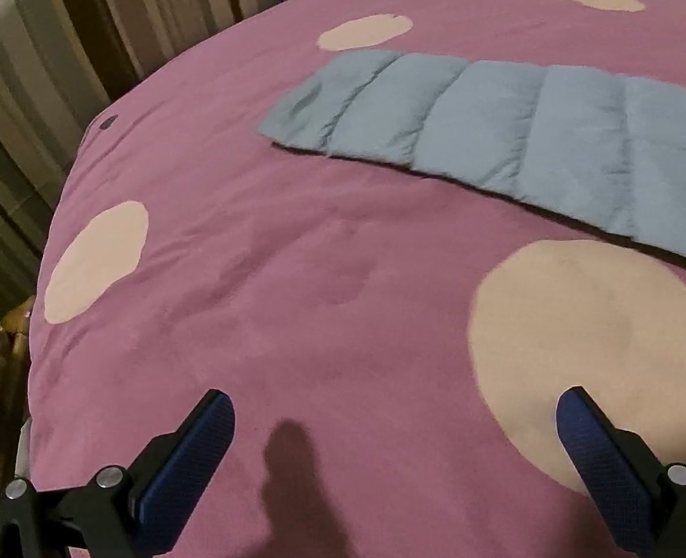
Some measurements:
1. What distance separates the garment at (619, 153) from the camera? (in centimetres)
Roughly 14.5 cm from the viewpoint.
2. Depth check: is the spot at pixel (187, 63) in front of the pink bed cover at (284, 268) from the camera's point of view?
no
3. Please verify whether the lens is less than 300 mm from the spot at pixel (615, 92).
yes
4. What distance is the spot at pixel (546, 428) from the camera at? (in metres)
It's roughly 0.103 m from the lens.
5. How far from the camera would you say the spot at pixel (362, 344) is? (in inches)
Maybe 5.5 in.
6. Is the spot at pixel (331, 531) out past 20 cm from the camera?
no
